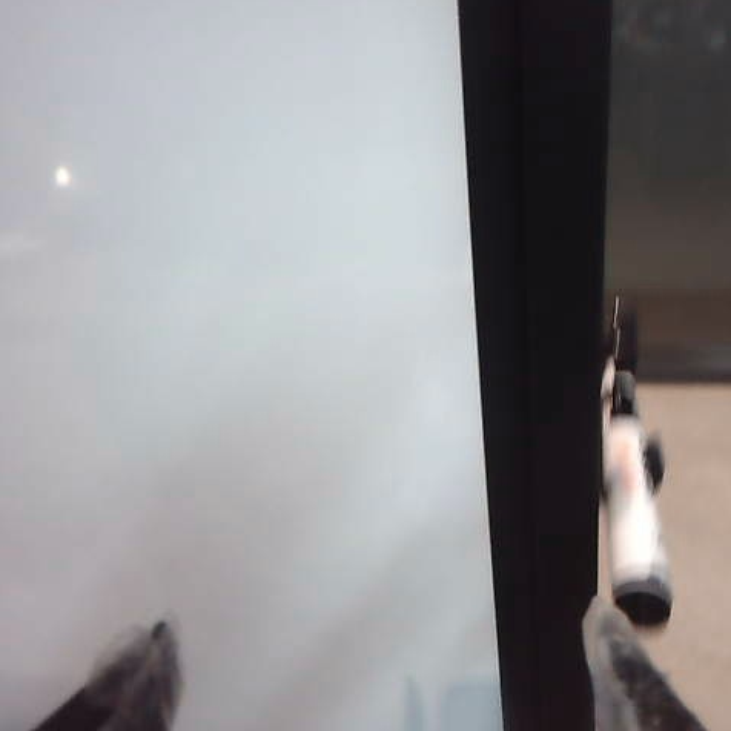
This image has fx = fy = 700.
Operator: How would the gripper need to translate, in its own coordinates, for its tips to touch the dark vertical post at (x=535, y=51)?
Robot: Right: 26 millimetres, up: 59 millimetres, forward: 108 millimetres
